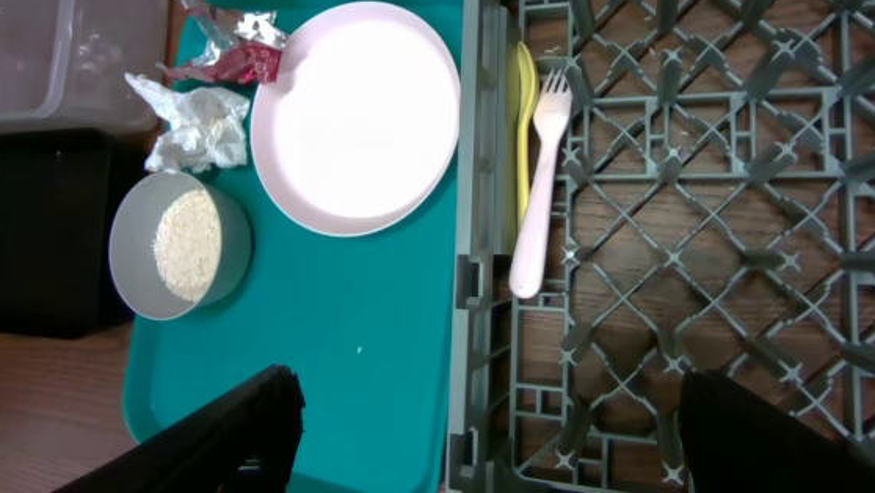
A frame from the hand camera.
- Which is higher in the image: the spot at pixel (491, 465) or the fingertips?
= the fingertips
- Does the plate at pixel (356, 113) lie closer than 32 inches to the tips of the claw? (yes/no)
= yes
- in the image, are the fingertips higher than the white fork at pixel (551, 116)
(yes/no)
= no
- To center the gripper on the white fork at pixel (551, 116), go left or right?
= right
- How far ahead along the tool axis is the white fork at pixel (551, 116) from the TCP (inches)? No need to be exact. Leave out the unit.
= 10
